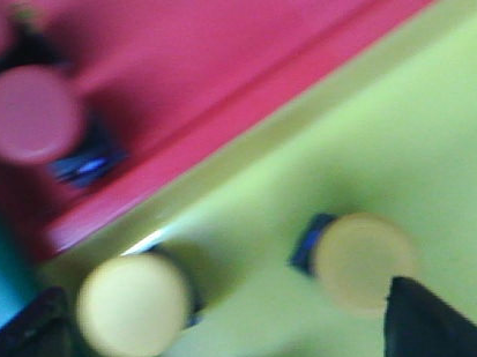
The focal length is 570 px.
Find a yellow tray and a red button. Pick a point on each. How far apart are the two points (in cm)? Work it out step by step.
Yellow tray: at (454, 132), depth ~ 28.7 cm
Red button: at (31, 121), depth ~ 21.0 cm
Difference in the image plane ~ 18.6 cm
Depth difference = 28.7 - 21.0 = 7.7 cm
Straight-line distance = sqrt(difference in the image plane**2 + depth difference**2) = sqrt(18.6**2 + 7.7**2) = 20.1 cm
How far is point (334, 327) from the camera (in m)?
0.276
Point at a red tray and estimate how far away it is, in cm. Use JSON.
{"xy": [195, 17], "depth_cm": 29.4}
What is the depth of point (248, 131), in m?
0.258
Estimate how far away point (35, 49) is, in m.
0.254
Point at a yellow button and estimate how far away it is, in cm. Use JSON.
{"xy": [133, 306], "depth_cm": 20.4}
